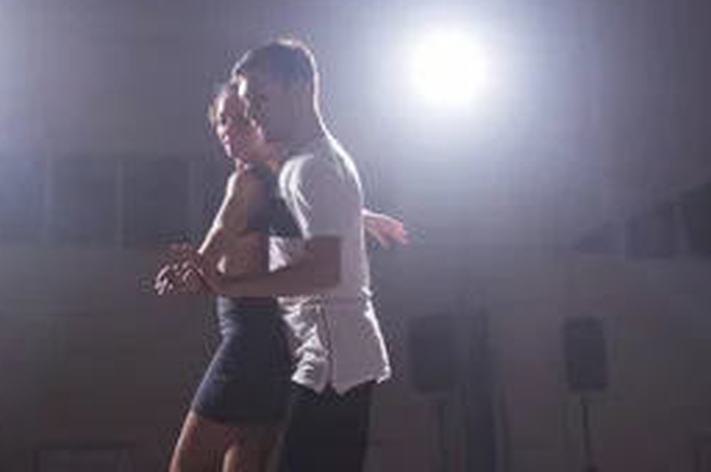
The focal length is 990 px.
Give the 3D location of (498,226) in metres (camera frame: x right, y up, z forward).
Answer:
(1.12, 0.09, 7.95)

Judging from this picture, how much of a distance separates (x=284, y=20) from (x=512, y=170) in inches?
84.0

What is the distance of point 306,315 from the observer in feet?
6.69

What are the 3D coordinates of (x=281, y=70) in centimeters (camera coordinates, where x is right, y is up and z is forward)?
(-16, 36, 212)

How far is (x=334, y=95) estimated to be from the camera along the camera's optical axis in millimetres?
8217

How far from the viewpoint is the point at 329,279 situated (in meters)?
1.92

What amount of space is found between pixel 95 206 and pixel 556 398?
12.8 ft

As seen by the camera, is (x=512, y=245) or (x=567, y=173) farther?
(x=512, y=245)

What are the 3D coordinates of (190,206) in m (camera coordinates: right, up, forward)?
(-1.37, 0.24, 8.08)

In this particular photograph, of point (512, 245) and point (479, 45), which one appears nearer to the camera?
point (479, 45)

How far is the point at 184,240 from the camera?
7.77 metres

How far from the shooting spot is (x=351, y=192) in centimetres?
208

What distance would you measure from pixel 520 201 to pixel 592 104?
167 centimetres

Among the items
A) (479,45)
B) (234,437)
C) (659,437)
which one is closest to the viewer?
(234,437)

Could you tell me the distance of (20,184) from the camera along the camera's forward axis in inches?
309

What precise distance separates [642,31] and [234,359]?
4.09 meters

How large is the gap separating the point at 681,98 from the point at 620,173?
31.2 inches

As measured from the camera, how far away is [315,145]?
2096mm

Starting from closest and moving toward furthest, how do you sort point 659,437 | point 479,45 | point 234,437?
point 234,437
point 479,45
point 659,437

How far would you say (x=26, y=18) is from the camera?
774 cm

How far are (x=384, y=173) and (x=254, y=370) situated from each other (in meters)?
6.34

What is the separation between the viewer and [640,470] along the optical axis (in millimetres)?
7459
